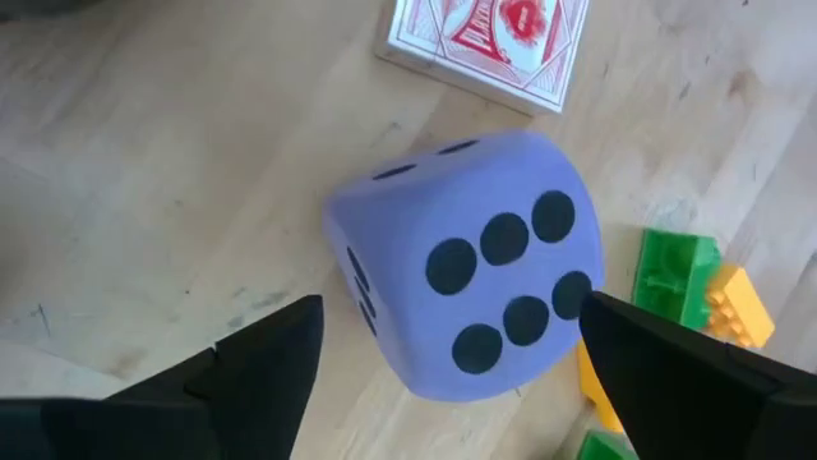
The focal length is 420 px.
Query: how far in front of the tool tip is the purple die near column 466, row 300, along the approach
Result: 14 millimeters
